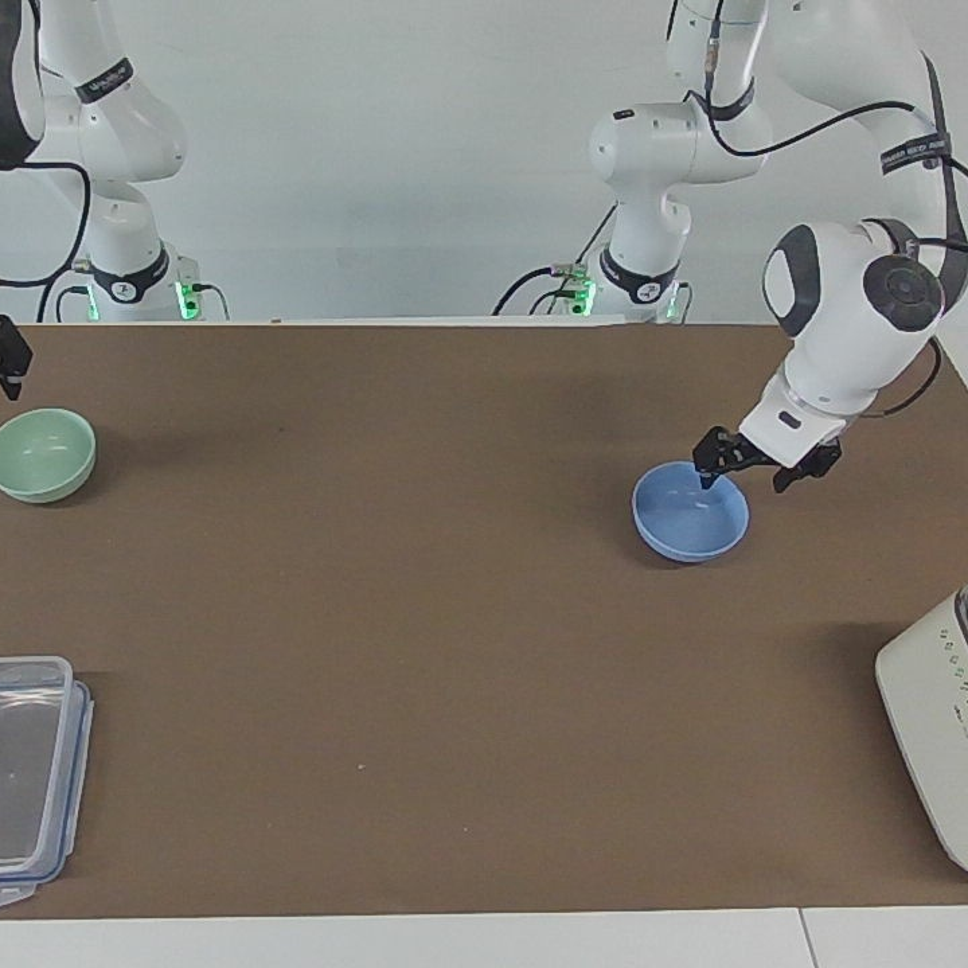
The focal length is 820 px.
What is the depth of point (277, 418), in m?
1.143
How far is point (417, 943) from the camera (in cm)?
77.2
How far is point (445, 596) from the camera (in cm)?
98.6
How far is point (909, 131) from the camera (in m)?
0.777
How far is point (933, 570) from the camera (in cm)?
102.4
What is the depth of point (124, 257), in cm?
123.9
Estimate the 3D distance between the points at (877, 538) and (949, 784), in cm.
34.0
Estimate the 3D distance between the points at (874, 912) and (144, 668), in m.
0.779
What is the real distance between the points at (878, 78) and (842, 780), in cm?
69.2
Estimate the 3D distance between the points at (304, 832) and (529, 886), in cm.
22.6
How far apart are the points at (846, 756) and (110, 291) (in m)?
1.166
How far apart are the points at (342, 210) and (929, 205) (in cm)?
125.8
